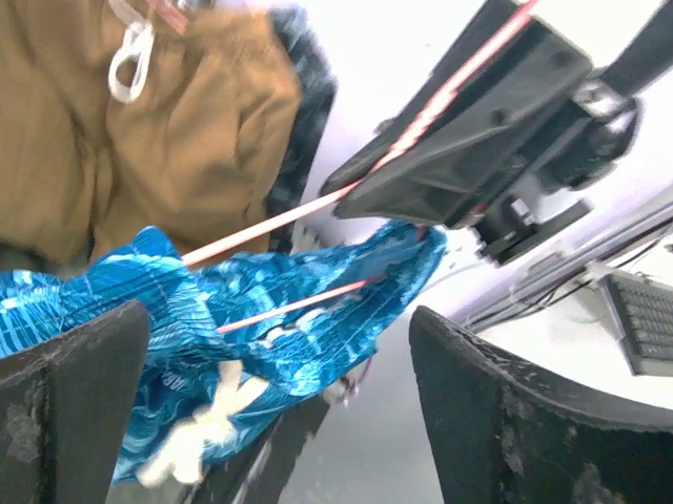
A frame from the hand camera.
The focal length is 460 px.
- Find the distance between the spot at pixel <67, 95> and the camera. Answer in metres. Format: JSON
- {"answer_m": 0.561}
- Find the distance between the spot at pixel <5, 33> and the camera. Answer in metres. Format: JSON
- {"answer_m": 0.514}
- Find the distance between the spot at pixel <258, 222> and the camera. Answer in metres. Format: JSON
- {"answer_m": 0.677}
